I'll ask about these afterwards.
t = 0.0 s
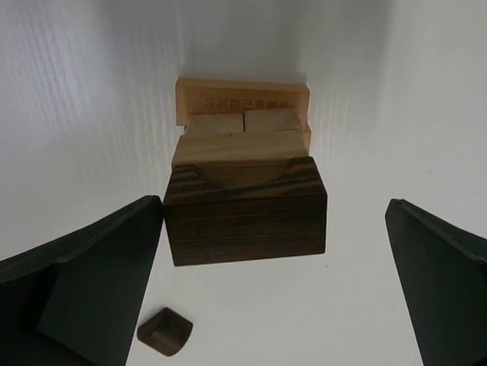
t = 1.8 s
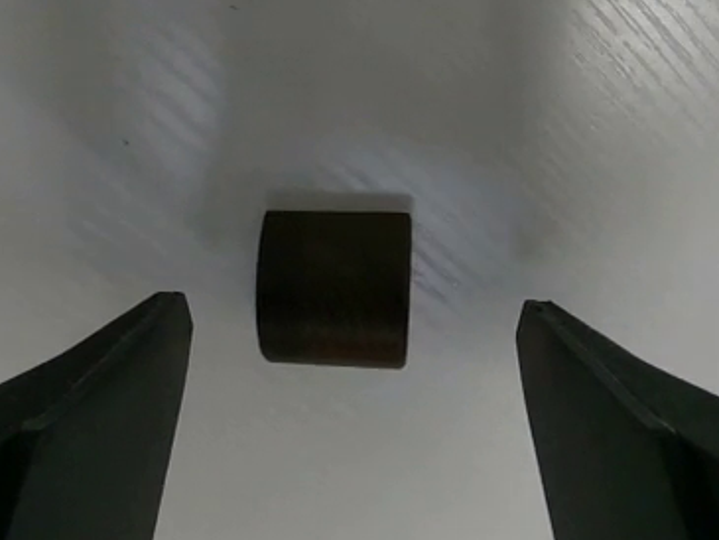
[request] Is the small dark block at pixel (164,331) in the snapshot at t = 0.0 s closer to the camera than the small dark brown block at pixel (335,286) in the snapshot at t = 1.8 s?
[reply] No.
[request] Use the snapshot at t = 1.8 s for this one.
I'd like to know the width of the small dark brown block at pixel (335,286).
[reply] Approximately 3.0 cm.
